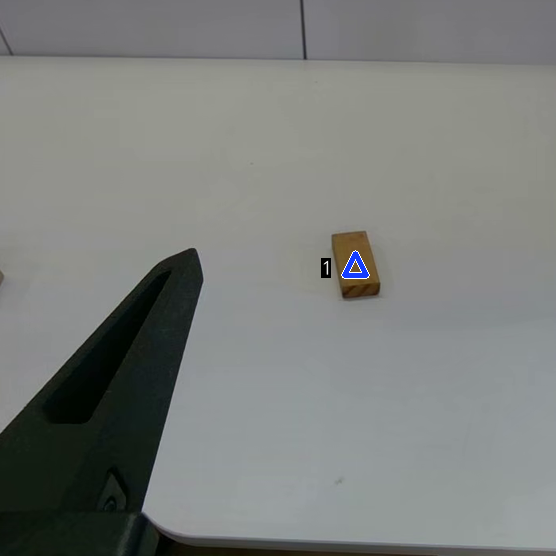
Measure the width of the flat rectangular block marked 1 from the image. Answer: 0.031 metres
